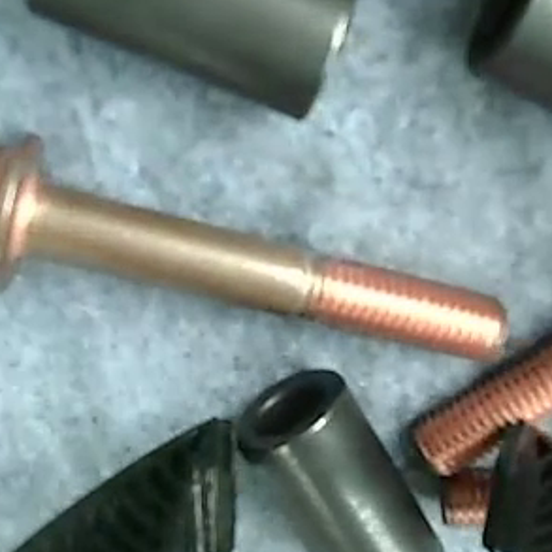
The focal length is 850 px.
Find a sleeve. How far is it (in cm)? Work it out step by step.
Location: (340, 492)
Edges: (294, 527), (392, 465)
Size in the image = √((392 − 294)² + (527 − 465)²) = 116 px
Real size ≈ 1.6 cm
Distance = focal length × real size / size in the image = 850 × 1.6 / 116 = 11.7 cm
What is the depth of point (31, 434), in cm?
12.7
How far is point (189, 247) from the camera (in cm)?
10.6
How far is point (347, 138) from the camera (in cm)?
10.8
